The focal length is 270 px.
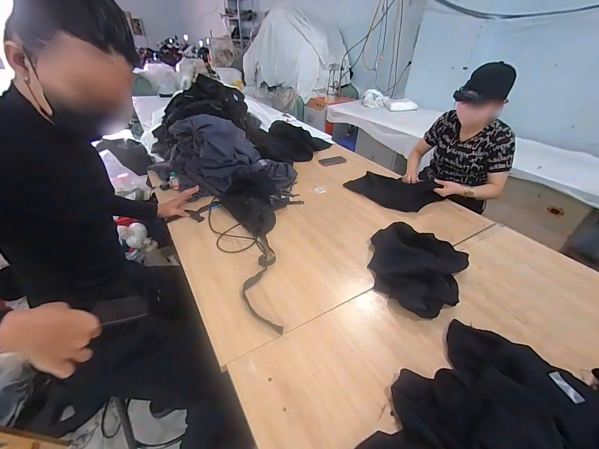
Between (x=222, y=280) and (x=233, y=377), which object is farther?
(x=222, y=280)

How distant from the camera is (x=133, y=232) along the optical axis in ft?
3.986

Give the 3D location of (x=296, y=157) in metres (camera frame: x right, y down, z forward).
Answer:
(-0.014, -0.384, 1.525)

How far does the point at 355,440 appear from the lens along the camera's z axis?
0.495m

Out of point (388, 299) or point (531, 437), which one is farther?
point (388, 299)

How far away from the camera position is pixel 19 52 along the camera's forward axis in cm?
44.3

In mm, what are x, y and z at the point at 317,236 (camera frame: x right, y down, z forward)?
(67, 45, 1007)

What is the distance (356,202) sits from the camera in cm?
117.5

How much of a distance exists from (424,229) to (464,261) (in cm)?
25.0

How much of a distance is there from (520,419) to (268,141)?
1472 mm

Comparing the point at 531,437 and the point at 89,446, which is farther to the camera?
the point at 89,446

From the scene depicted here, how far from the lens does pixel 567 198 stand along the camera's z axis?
1.537 m

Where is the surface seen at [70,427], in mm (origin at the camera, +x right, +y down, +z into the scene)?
(-968, 862, 1129)

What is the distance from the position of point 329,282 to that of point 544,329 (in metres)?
0.585

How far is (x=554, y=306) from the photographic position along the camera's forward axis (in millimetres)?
757

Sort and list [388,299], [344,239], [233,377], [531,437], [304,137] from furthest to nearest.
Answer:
1. [304,137]
2. [344,239]
3. [388,299]
4. [233,377]
5. [531,437]

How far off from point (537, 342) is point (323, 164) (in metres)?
1.177

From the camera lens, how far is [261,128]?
1.797 m

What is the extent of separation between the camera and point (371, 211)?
43.96 inches

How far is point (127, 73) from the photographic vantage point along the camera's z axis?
0.513 m

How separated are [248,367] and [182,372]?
0.746 m

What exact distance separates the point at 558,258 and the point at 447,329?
0.549 meters

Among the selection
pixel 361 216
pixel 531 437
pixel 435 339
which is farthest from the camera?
pixel 361 216
